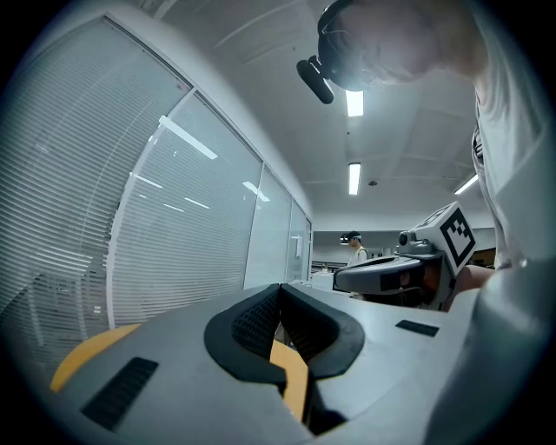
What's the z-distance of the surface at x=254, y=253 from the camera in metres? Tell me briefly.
Somewhere near 1.48 meters.

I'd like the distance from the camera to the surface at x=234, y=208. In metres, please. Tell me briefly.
About 1.21 meters from the camera.

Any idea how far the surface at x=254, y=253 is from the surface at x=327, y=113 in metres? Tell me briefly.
Estimated: 2.41 meters.

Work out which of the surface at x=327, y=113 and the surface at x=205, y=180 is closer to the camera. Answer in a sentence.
The surface at x=205, y=180 is closer to the camera.

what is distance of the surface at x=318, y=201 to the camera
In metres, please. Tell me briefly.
About 4.22 meters.

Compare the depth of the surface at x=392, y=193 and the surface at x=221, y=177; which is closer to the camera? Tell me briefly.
The surface at x=221, y=177, by the look of it.

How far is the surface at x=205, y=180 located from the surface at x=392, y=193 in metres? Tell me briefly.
Roughly 4.64 meters in a straight line.

